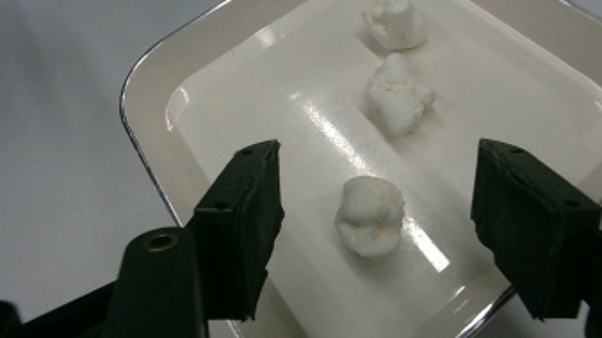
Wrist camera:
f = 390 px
In the image, is the white marshmallow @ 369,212 down or up with respect to the shallow cream rectangular tray @ 549,84?
Answer:
Down
Is the white marshmallow thinner than 40mm in width?
Answer:
Yes
Without touching the camera, which way should the shallow cream rectangular tray @ 549,84 be moved sideways so that it's centred horizontally in the frame?
Answer:
Left
Looking at the picture, would you say the shallow cream rectangular tray @ 549,84 is left or right of the white marshmallow?
Answer:
Right
